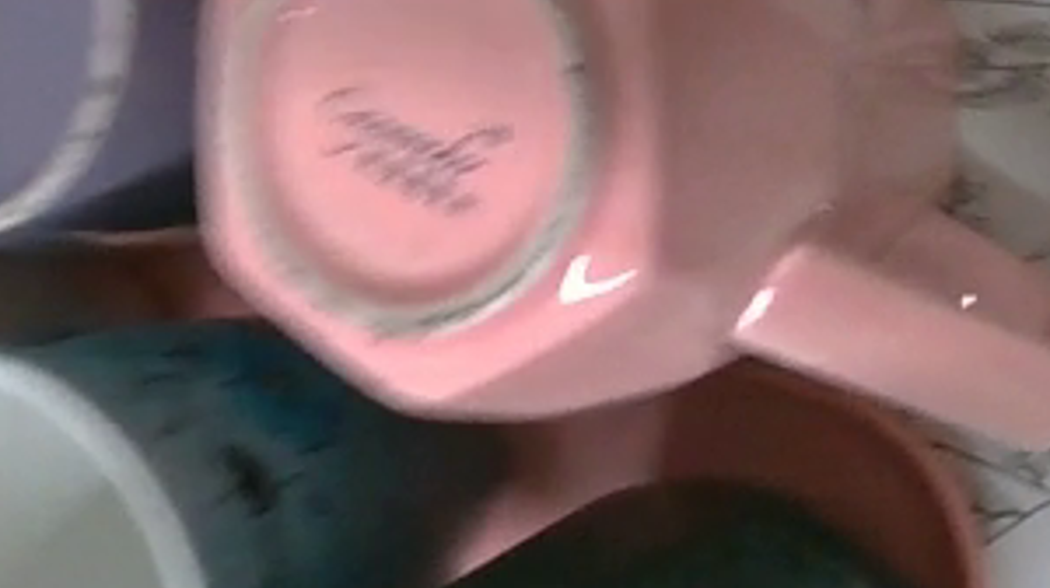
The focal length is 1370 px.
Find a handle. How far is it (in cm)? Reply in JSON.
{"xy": [946, 327], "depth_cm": 16.2}
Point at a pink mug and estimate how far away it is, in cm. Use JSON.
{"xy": [579, 113], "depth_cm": 13.8}
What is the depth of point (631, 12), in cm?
13.8
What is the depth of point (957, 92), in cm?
22.7
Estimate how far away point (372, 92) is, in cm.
15.1
